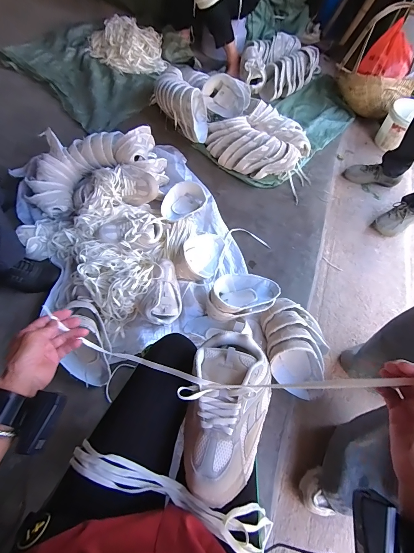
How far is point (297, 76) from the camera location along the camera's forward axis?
1.644 meters

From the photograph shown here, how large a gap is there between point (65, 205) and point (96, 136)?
0.321 meters

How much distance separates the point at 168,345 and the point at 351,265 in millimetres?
946

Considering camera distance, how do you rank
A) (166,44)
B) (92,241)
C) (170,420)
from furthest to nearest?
1. (166,44)
2. (92,241)
3. (170,420)

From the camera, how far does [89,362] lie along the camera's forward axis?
33.69 inches

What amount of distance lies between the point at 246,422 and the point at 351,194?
1263mm

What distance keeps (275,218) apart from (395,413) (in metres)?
0.976

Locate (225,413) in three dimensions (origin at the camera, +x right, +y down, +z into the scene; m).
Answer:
(0.026, 0.198, 0.409)

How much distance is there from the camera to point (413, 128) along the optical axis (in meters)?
1.157

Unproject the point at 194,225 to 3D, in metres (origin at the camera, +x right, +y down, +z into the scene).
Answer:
(-0.048, -0.199, 1.127)

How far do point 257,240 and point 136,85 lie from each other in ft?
4.172

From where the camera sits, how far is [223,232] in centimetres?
115.1

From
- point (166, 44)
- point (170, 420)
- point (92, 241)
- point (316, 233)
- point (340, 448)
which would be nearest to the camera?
point (170, 420)

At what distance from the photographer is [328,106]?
5.354 ft

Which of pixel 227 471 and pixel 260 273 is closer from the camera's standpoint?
pixel 227 471

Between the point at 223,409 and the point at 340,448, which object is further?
the point at 340,448

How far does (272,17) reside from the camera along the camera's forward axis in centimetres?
188.6

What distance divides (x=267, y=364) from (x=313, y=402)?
57.4 centimetres

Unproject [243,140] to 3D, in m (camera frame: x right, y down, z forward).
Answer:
(0.157, -0.585, 1.241)

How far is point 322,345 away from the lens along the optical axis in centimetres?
92.8

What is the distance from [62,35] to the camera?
1933 mm

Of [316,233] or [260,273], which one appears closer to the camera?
[260,273]

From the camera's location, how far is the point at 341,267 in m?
1.155
